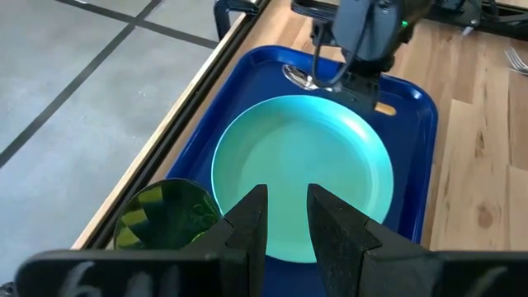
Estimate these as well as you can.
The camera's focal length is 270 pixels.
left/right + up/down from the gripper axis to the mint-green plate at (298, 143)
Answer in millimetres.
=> Right 40 mm, down 79 mm.
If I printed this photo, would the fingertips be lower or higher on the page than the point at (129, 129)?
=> Lower.
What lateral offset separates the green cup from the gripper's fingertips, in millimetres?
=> Left 109 mm.
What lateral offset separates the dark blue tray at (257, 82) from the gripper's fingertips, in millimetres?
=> Left 27 mm.
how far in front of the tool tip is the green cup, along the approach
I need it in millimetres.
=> 142 mm.
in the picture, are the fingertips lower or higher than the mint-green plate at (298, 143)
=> Lower.
